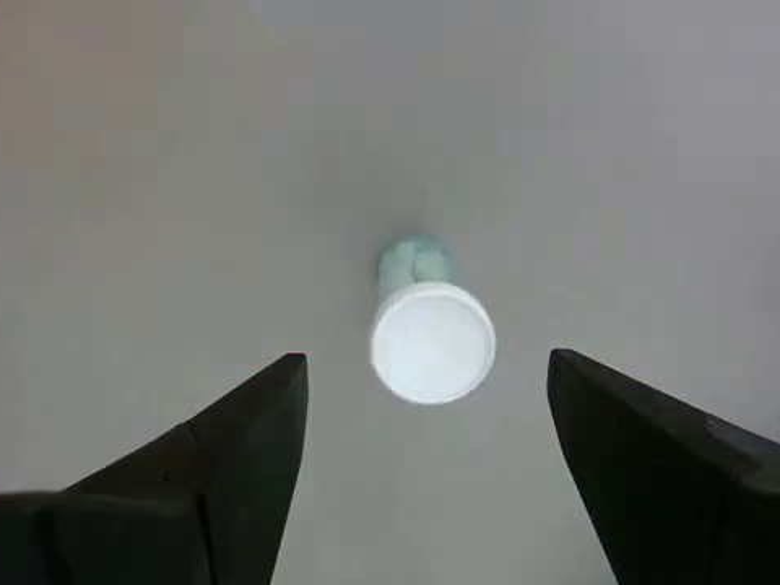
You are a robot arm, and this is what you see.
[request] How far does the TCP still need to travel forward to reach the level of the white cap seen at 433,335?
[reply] 1.2 cm.
